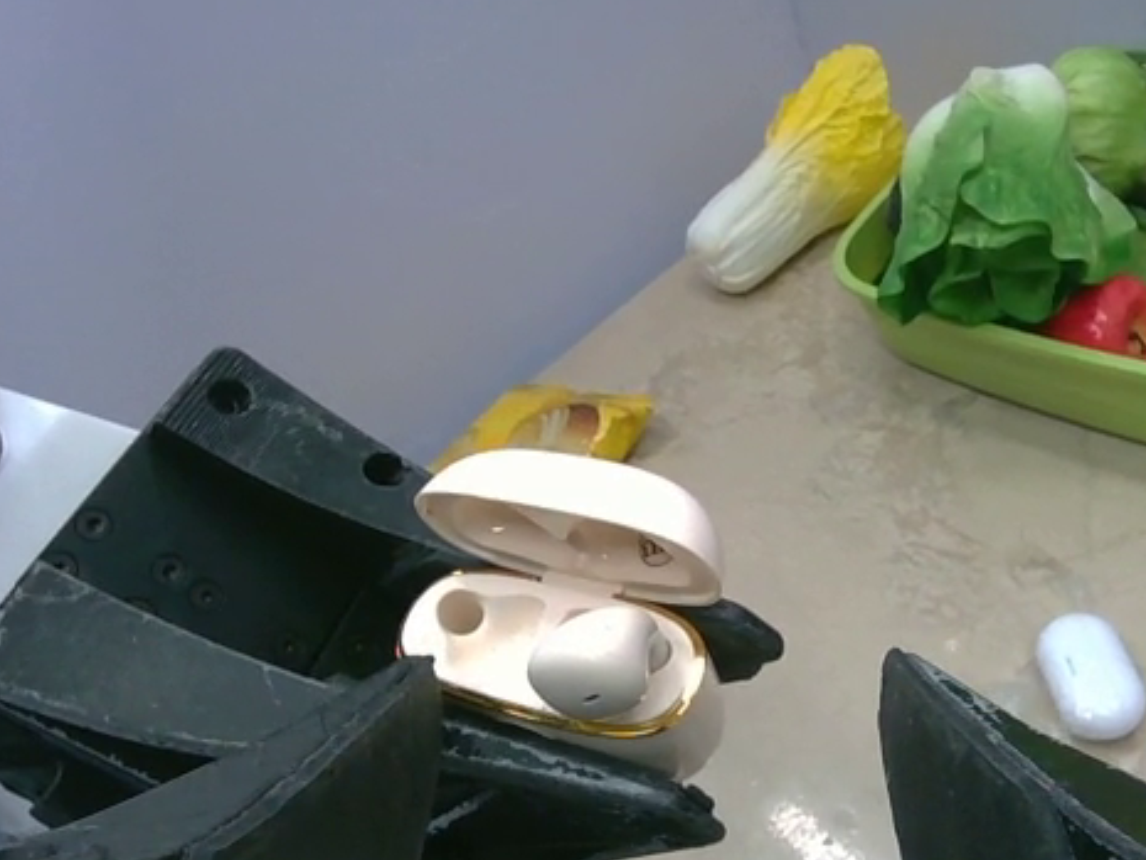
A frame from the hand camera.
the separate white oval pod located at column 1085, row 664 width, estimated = 39mm.
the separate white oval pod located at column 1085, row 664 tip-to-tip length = 64mm.
